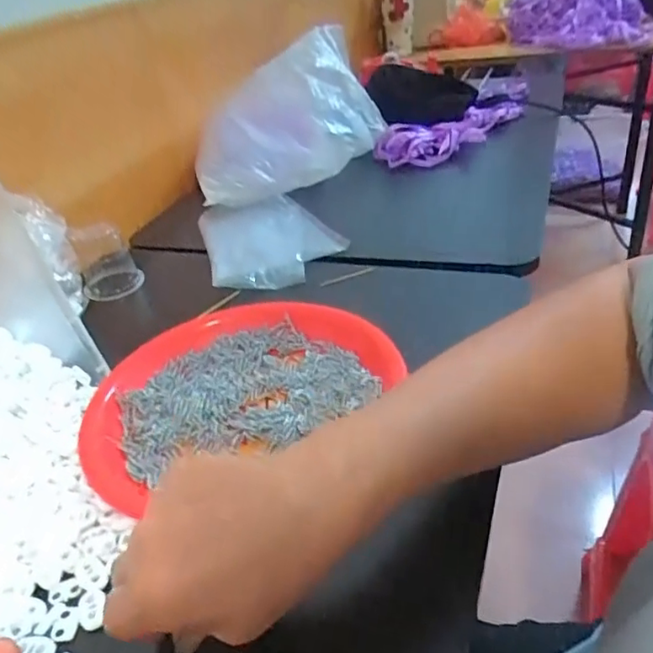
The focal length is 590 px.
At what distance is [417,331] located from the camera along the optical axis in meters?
0.623

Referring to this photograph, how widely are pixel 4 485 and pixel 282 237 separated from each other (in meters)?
0.401

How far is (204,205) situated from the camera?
0.726 meters

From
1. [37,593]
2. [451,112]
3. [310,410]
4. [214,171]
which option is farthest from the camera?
[451,112]

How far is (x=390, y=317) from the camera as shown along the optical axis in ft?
2.029

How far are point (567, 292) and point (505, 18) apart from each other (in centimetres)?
164.4

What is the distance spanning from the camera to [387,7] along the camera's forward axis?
1.502 m

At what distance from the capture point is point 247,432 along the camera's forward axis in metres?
0.412

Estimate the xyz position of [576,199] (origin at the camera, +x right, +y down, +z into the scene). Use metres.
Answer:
(0.975, -0.497, 2.281)

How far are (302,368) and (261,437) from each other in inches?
3.24

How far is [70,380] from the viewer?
0.458 metres

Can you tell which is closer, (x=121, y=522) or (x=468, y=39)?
(x=121, y=522)

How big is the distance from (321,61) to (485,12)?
1.134m

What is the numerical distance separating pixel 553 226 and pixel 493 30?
2.613ft

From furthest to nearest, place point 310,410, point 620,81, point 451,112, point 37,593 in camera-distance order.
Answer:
1. point 620,81
2. point 451,112
3. point 310,410
4. point 37,593

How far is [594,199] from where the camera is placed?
2.303 m

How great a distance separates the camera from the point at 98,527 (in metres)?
0.360

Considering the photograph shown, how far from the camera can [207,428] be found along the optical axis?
0.421 meters

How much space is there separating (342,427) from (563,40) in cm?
157.7

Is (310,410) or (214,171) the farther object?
(214,171)

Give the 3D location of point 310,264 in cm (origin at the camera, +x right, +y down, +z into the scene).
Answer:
(-1.8, -6.6, 62.5)

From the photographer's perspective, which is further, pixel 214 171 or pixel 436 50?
pixel 436 50

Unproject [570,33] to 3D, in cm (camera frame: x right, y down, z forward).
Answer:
(63.0, -75.8, 151.4)
